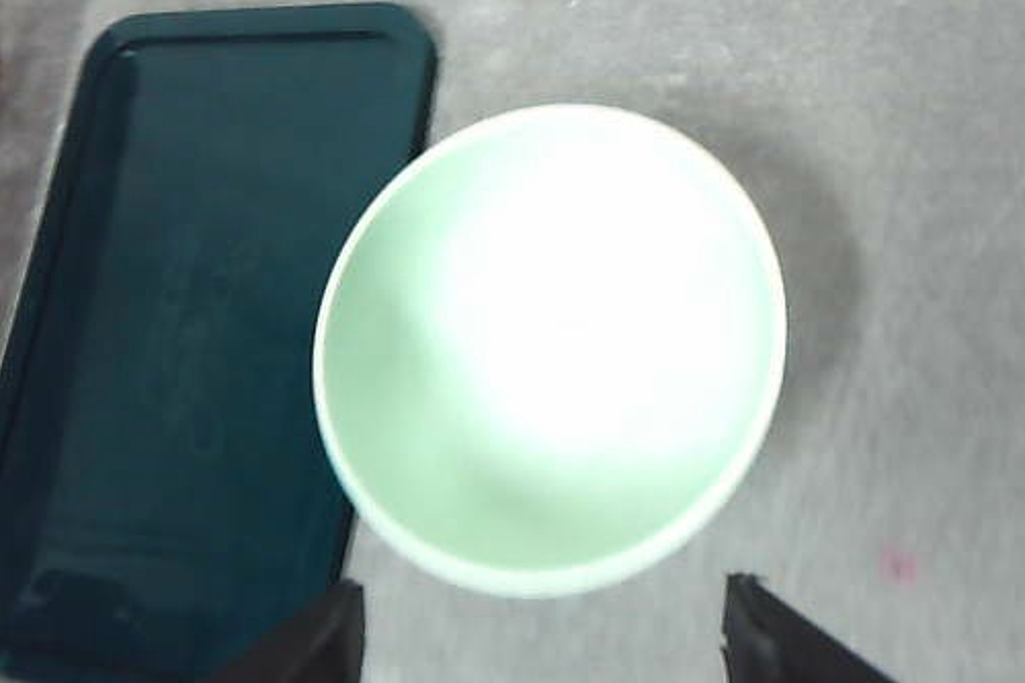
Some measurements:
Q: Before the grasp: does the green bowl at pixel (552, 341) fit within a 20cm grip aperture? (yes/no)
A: yes
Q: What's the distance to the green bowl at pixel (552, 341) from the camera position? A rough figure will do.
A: around 32cm
